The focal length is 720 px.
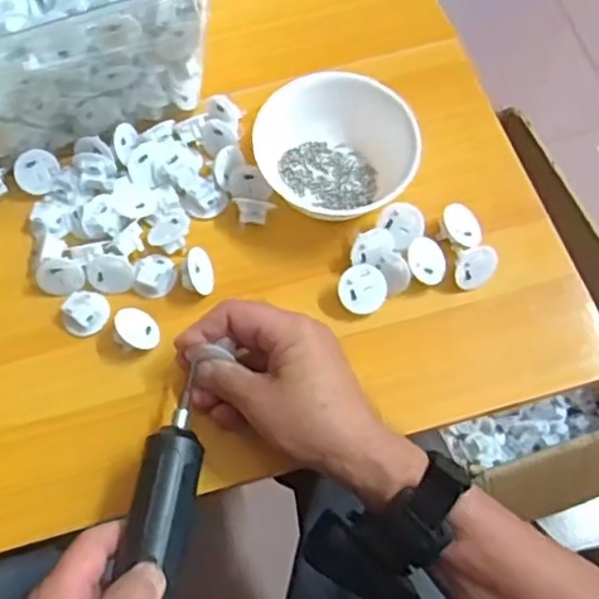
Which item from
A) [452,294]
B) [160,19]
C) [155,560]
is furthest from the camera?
[452,294]

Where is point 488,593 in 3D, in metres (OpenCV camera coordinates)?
(0.097, 0.152, 0.384)

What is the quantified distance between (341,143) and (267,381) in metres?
0.214

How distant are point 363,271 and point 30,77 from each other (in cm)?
25.4

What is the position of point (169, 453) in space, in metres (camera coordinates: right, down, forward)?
(-0.076, 0.089, 0.414)

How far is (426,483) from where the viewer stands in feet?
1.293

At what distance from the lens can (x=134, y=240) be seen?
0.501m

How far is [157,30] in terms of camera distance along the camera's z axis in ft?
1.510

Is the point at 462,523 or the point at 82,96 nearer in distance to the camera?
the point at 462,523

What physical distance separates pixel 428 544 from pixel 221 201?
0.276 metres

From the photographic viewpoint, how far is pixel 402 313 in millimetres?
512

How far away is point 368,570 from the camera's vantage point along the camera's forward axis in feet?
1.384

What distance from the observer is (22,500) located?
447 millimetres

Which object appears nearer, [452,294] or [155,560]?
[155,560]

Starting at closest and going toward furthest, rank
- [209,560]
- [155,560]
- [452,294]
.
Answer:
1. [155,560]
2. [452,294]
3. [209,560]

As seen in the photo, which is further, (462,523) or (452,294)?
(452,294)

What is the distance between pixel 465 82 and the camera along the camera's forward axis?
58.1 cm

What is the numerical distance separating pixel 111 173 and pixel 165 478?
23.5 cm

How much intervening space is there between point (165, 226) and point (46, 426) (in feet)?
0.525

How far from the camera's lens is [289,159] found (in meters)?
0.543

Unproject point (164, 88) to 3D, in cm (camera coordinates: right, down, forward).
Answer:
(-10.1, -15.7, 52.5)

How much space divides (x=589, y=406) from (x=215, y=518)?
1.626 ft

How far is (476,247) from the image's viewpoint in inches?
19.95
